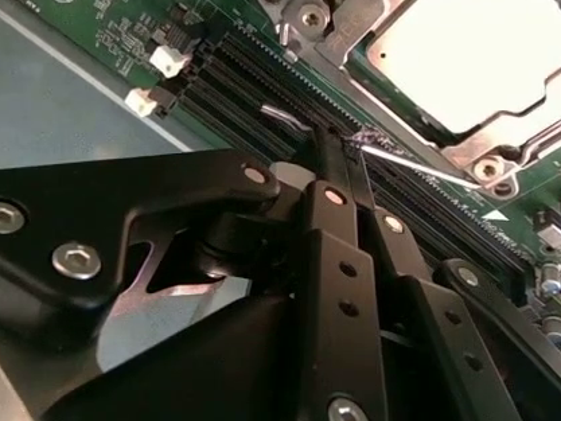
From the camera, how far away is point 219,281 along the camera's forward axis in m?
0.11

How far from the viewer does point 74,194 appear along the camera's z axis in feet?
0.28

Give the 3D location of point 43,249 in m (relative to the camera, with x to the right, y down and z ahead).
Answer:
(-0.032, 0.005, 0.072)

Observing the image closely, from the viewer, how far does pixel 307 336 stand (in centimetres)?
7.5

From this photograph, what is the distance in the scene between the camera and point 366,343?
0.255 feet

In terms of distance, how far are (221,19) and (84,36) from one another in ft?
0.18

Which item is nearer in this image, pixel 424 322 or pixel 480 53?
pixel 424 322

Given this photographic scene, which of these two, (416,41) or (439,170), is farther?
(439,170)

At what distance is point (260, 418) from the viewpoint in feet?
0.22

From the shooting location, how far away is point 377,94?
0.514 ft

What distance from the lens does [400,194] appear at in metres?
0.18

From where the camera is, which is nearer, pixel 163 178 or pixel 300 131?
pixel 163 178

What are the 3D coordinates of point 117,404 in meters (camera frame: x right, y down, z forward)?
(-0.019, 0.022, 0.062)

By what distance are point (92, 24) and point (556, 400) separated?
165 millimetres

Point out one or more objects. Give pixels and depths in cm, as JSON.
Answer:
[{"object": "thin silver locking lever", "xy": [402, 160], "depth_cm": 17.0}]

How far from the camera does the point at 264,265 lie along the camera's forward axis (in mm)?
112

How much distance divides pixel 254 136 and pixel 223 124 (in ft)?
0.04

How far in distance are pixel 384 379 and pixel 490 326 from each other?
4.1 cm
